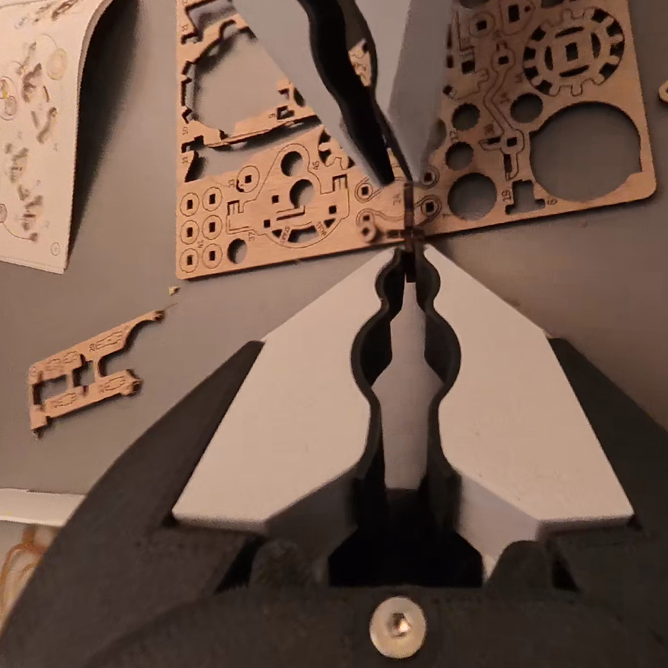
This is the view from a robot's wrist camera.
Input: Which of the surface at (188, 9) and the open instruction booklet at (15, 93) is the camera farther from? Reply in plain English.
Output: That's the open instruction booklet at (15, 93).
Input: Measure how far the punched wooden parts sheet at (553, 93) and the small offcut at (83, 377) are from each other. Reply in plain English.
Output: roughly 225mm
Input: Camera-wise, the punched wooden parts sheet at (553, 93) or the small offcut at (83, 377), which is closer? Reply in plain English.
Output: The punched wooden parts sheet is closer.
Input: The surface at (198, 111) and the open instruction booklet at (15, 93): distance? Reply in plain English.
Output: Straight line: 111mm.
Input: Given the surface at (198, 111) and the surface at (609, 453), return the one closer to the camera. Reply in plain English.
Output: Closer: the surface at (609, 453)
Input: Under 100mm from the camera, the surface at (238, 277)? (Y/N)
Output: N
